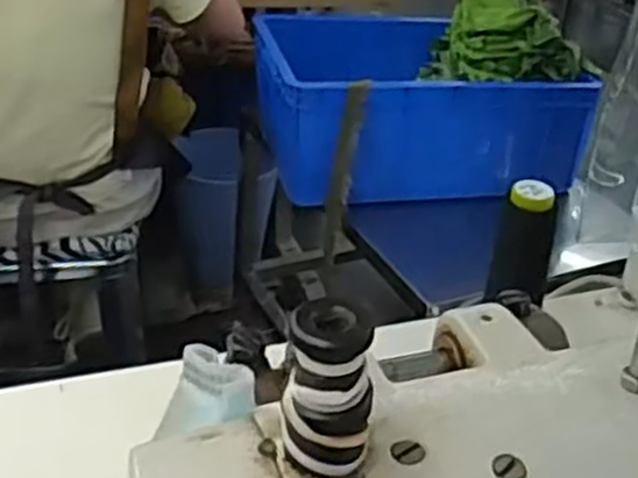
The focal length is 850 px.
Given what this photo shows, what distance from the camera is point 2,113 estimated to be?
3.689 ft

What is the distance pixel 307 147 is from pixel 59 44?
16.39 inches

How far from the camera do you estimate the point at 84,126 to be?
3.827 feet

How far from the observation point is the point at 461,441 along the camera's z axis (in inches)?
8.04

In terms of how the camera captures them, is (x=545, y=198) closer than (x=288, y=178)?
Yes

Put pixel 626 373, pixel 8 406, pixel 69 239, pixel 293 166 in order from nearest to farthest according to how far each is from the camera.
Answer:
pixel 626 373 → pixel 8 406 → pixel 69 239 → pixel 293 166

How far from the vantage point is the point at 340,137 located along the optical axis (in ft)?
4.425

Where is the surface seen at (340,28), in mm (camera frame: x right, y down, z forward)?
(40, -407, 1618)

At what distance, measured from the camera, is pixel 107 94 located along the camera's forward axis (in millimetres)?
1150

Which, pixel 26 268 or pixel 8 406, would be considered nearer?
pixel 8 406

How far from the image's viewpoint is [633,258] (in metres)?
0.685

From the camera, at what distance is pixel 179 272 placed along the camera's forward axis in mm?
2070

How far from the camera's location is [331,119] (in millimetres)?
1334

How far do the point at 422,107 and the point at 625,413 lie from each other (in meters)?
1.224

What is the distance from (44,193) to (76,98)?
14.1cm

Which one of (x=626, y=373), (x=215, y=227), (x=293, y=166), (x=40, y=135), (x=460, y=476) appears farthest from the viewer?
(x=215, y=227)

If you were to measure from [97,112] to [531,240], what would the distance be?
2.434 ft

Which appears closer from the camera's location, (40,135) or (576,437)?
(576,437)

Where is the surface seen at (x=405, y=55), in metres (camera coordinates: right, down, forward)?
(0.179, -0.384, 1.741)

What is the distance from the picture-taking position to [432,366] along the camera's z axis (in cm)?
25.6

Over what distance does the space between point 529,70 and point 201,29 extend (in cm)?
61.4

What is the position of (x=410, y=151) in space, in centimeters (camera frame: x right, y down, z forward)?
(15.4, -14.7, 142.5)

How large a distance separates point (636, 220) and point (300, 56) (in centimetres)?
106.8
